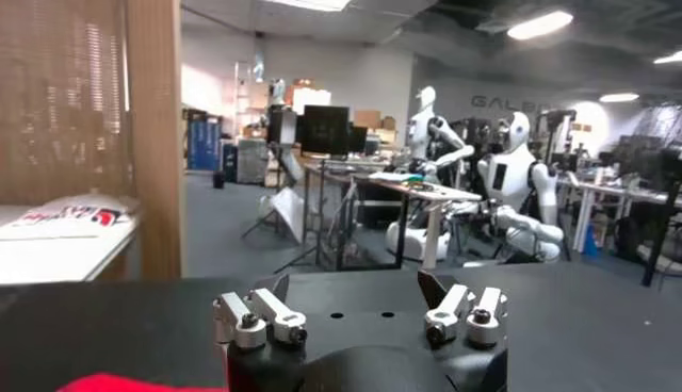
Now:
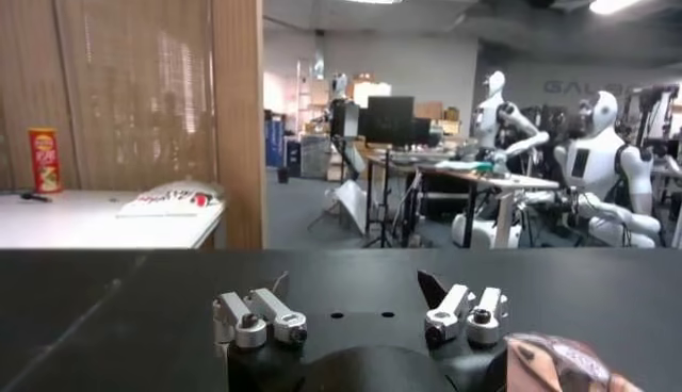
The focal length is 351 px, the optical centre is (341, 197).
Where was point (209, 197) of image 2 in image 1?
[117, 214]
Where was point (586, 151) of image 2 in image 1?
[504, 166]
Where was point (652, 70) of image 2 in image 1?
[559, 92]
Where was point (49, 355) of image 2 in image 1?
out of view
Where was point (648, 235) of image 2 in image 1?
[554, 243]
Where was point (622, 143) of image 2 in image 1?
[533, 159]
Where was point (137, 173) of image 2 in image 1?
[31, 183]
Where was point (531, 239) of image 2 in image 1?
[459, 245]
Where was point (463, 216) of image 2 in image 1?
[396, 224]
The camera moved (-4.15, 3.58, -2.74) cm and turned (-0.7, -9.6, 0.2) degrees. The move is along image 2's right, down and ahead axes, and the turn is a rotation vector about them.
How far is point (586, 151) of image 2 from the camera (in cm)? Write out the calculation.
Match in image 1: (504, 166)
Lens distortion: small
Without the rotation = (504, 166) rotated by (0.7, 9.6, -0.2) degrees = (582, 158)
Shift in y = 158 − 151 = 7 px, too small to triangulate
Estimated depth ≈ 178.5 cm
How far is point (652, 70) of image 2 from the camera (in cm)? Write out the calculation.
Match in image 1: (559, 92)
Lens distortion: small
Without the rotation = (559, 92) rotated by (0.7, 9.6, -0.2) degrees = (652, 72)
Shift in y = 72 − 70 = 2 px, too small to triangulate
Estimated depth ≈ 608.8 cm
